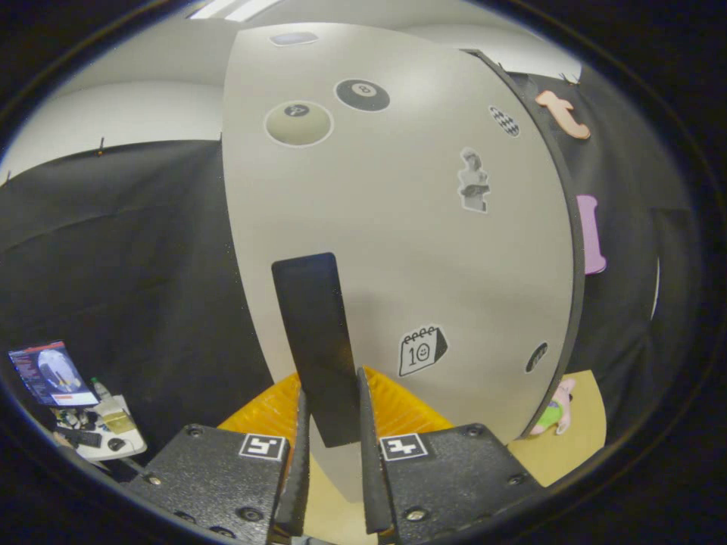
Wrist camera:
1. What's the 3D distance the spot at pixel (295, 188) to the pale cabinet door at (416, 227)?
Somewhere around 8.2 centimeters.
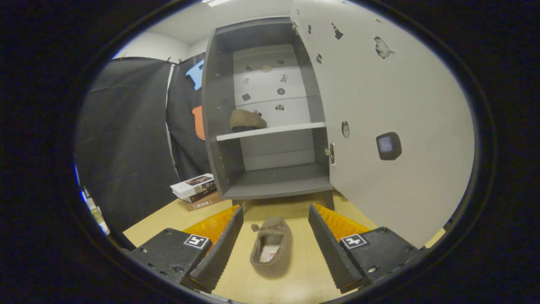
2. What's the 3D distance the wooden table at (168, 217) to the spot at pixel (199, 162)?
Somewhere around 57.2 centimeters.
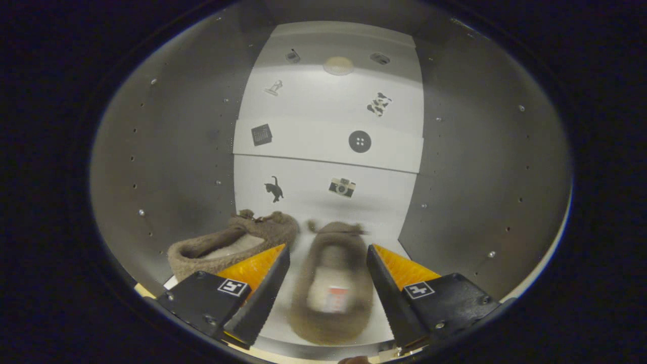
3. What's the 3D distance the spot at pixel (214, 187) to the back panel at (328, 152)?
Somewhere around 20.8 centimeters.
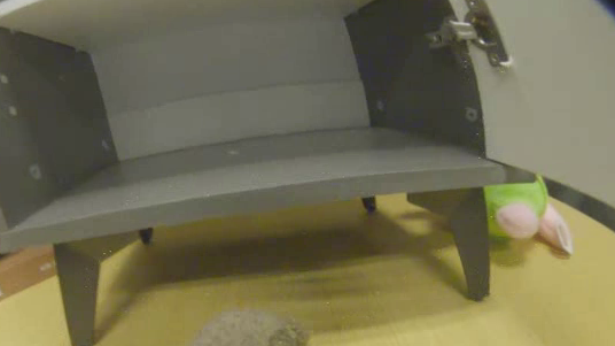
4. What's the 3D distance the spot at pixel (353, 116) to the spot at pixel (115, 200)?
Somewhere around 37.6 centimeters.
